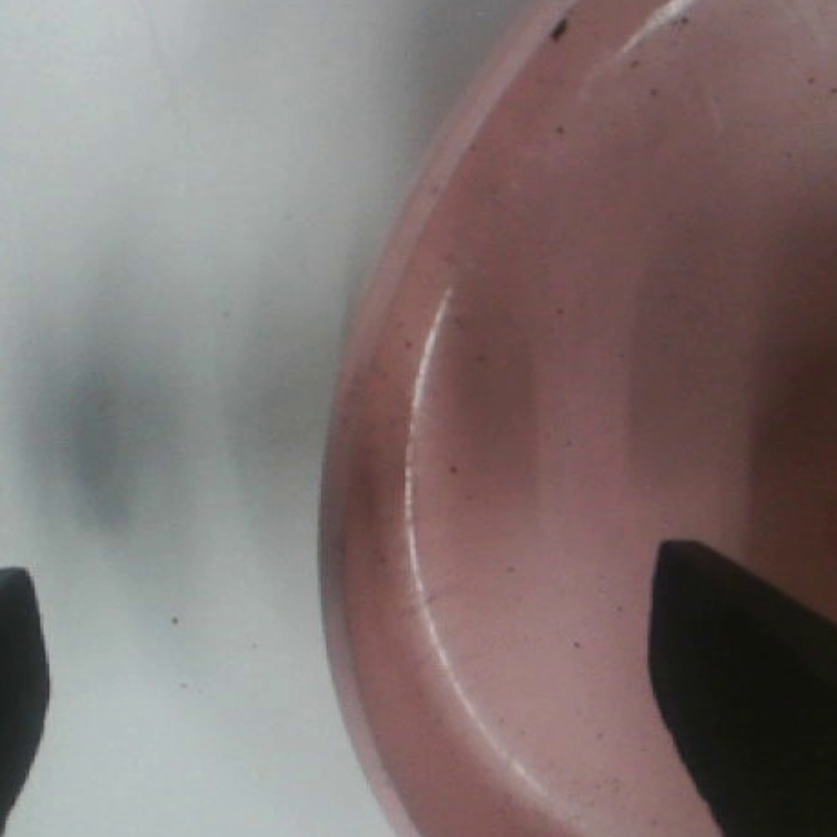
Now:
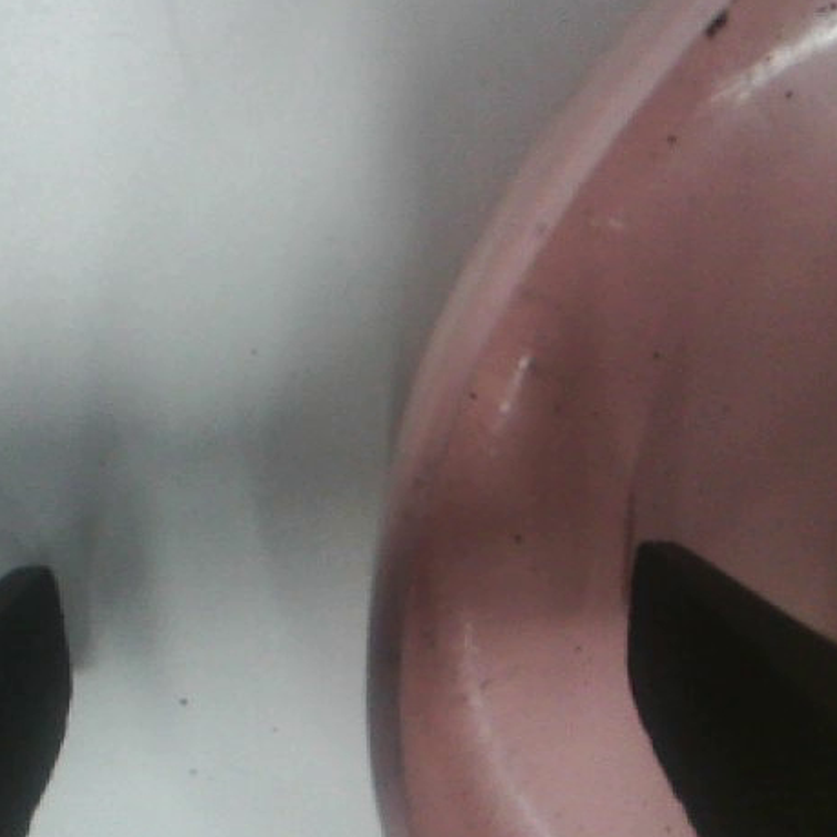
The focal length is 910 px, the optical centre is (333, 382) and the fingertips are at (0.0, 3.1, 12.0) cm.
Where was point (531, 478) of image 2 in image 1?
[458, 416]
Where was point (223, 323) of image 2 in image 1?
[200, 292]
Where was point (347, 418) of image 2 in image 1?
[305, 370]
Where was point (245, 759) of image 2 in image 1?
[227, 671]
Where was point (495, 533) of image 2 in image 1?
[430, 465]
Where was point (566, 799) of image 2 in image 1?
[508, 704]
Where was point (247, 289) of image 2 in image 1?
[219, 262]
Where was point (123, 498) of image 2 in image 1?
[120, 442]
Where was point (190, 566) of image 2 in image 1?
[177, 501]
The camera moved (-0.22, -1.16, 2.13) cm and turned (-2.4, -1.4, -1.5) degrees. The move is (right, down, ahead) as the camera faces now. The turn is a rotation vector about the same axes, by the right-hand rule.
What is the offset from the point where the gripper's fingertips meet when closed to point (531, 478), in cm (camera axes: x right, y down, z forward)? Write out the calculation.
In image 1: (458, 416)
Lens distortion: small
Without the rotation = (458, 416) rotated by (2.4, 1.4, 1.5) degrees = (480, 381)
Shift in y = 381 - 478 = -97 px
Pixels from centre = 381 - 382 = -1 px
Depth = (focal length * move down - pixels from centre * move ahead) / shift = (910 * (-1.16) - (-1) * 2.13) / (-97) = (-1055.6 - (-2.13)) / (-97) = -1053.47 / (-97) = 10.9 cm
Right of the camera = (x - centre x) * depth / focal length = (531 - 333) * 10.9 / 910 = 2.4 cm
Down from the camera = (y - centre y) * depth / focal length = (478 - 382) * 10.9 / 910 = 1.1 cm
Offset = (right, down, depth) - fingertips = (2.4, 1.1, 10.9) - (0.0, 3.1, 12.0) = (2.4, -2.0, -1.1) cm
Is that point where the fingertips would close? no
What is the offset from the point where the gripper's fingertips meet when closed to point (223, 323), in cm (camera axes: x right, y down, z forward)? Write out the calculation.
In image 1: (200, 292)
Lens distortion: small
Without the rotation = (200, 292) rotated by (2.4, 1.4, 1.5) degrees = (225, 251)
Shift in y = 251 - 323 = -72 px
Pixels from centre = 251 - 382 = -131 px
Depth = (focal length * move down - pixels from centre * move ahead) / shift = (910 * (-1.16) - (-131) * 2.13) / (-72) = (-1055.6 - (-279.03)) / (-72) = -776.57 / (-72) = 10.8 cm
Right of the camera = (x - centre x) * depth / focal length = (223 - 333) * 10.8 / 910 = -1.3 cm
Down from the camera = (y - centre y) * depth / focal length = (323 - 382) * 10.8 / 910 = -0.7 cm
Offset = (right, down, depth) - fingertips = (-1.3, -0.7, 10.8) - (0.0, 3.1, 12.0) = (-1.3, -3.8, -1.2) cm
Is that point where the fingertips would close? no
